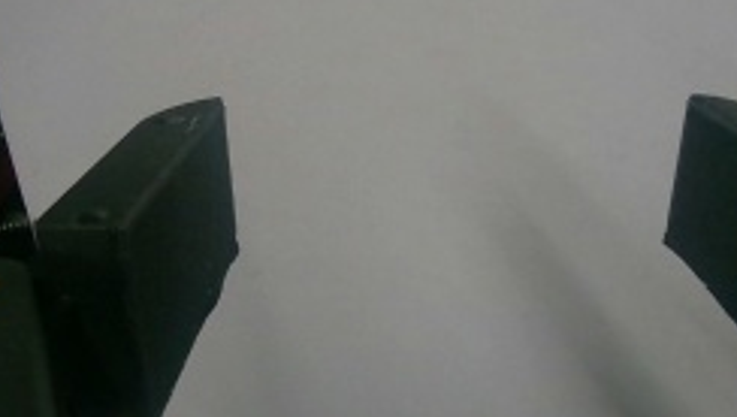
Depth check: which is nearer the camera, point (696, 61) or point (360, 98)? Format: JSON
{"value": "point (696, 61)"}

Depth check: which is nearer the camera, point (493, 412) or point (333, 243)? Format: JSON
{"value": "point (493, 412)"}

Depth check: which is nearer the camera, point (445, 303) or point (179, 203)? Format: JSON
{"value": "point (179, 203)"}

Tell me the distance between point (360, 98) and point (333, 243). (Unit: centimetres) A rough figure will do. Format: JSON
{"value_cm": 5}

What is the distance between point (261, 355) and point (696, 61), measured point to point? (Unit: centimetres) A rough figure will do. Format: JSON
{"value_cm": 14}

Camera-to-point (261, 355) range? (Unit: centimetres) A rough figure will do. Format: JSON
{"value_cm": 17}

